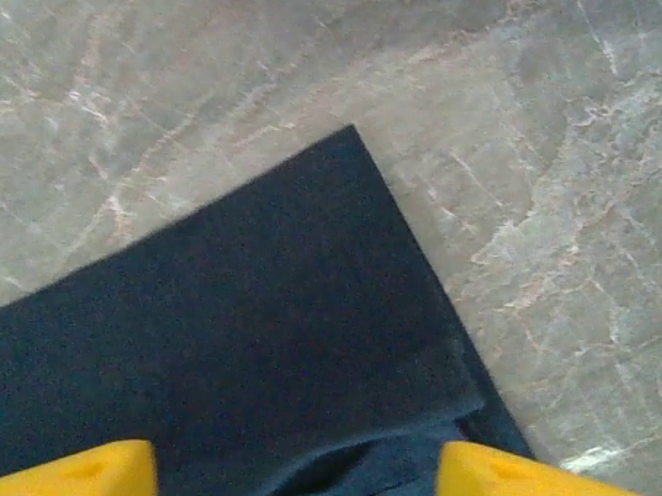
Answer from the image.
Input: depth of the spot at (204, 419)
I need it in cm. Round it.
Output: 22 centimeters
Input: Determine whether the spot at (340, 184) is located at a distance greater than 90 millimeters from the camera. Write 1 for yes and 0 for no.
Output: 1
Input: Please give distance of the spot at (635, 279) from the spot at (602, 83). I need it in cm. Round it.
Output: 7 centimeters
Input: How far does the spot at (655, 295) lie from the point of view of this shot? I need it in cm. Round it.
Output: 21 centimeters
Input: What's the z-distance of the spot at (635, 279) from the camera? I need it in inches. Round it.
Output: 8 inches
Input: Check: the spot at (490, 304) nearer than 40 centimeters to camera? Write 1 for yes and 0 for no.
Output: 1
